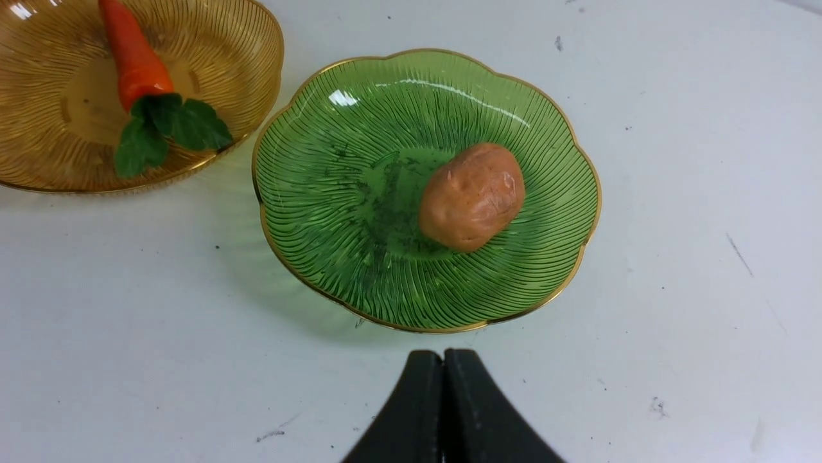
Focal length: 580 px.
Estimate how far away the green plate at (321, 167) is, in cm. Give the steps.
True size ≈ 24.5 cm
Edges: (270, 122), (581, 260)
Size in pixels = √((581 - 270)² + (260 - 122)²) = 340 px
Distance = focal length · true size / size in pixels = 580 · 24.5 / 340 = 41.8 cm
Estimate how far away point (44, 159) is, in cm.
42.9
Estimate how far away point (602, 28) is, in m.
0.59
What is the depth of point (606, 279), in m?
0.44
